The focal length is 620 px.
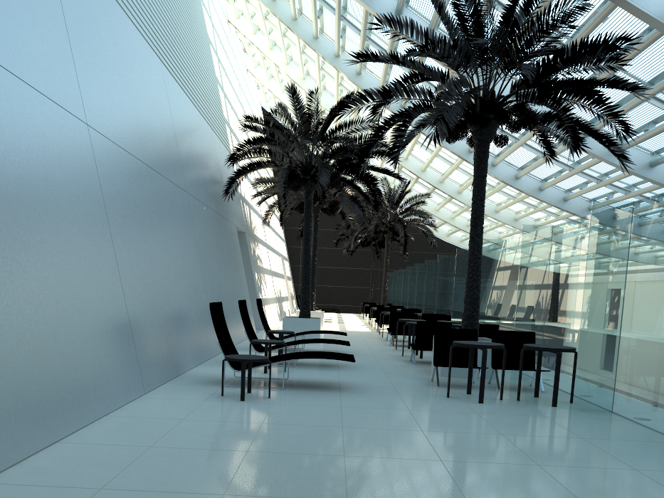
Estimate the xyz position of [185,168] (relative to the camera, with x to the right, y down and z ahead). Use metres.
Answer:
(-2.98, -1.58, 13.10)

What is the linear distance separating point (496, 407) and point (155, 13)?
1032 centimetres

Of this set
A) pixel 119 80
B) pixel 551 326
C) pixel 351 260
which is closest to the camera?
pixel 119 80

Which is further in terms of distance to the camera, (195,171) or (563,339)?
(195,171)

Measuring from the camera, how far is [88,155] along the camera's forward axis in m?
7.52

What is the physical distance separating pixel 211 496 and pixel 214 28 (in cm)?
2212

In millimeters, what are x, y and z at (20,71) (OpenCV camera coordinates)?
(-2917, -1625, 6197)

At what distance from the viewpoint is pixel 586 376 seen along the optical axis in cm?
779

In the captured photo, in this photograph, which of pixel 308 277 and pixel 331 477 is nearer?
pixel 331 477

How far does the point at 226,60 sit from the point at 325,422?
71.4 ft

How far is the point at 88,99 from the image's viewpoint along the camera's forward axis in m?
8.00

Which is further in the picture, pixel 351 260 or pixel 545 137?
pixel 351 260

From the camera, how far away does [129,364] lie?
7.20 meters

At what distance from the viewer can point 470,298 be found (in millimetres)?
11165

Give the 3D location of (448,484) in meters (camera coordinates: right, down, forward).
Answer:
(0.87, 1.72, 4.36)

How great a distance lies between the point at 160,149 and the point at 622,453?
346 inches

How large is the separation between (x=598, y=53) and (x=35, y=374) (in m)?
8.95

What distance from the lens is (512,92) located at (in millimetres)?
11380

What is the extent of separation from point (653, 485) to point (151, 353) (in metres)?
6.09

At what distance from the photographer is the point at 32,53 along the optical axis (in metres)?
6.60

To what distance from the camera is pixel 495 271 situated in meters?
13.6

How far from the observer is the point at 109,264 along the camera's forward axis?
734 cm

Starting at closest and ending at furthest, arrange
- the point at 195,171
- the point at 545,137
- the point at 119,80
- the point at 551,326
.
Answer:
the point at 119,80 → the point at 551,326 → the point at 545,137 → the point at 195,171
